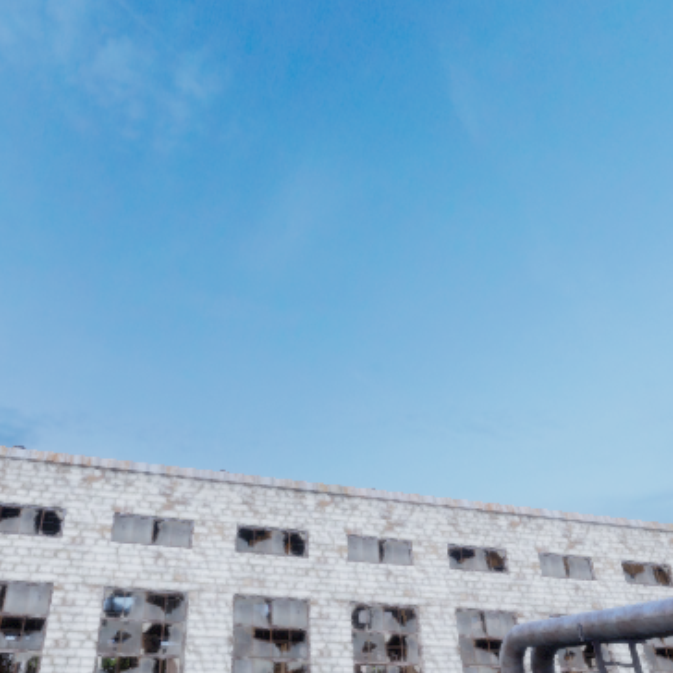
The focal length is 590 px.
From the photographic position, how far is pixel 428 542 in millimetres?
24080

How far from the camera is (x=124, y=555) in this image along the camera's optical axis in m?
19.0

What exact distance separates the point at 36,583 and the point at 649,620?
56.1ft

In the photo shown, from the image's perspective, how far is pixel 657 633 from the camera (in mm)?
12874

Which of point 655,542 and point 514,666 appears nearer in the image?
point 514,666

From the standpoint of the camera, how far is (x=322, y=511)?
2291 centimetres

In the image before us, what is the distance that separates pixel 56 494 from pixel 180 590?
5.49m

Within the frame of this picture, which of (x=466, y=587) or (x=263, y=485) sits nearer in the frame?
(x=263, y=485)

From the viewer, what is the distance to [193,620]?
18740 millimetres

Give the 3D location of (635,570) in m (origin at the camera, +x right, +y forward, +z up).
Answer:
(17.38, 36.02, -14.37)

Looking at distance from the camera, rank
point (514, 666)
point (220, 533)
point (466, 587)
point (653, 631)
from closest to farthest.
point (653, 631) → point (514, 666) → point (220, 533) → point (466, 587)

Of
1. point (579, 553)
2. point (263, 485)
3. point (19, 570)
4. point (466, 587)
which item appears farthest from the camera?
point (579, 553)

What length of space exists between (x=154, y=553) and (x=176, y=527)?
8.59 meters

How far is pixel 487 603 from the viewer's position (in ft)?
77.7

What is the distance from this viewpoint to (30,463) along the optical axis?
19.3m

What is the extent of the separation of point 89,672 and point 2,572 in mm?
4254

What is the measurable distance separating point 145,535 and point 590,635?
75.7ft

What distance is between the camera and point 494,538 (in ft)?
83.6

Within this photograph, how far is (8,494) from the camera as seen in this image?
18.5m

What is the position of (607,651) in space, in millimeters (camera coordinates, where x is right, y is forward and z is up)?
(11225, 25036, -13596)

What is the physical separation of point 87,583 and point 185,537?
302 inches

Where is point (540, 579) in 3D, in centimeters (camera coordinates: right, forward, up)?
(852, 2533, -1068)

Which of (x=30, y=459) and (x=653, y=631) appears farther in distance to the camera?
(x=30, y=459)
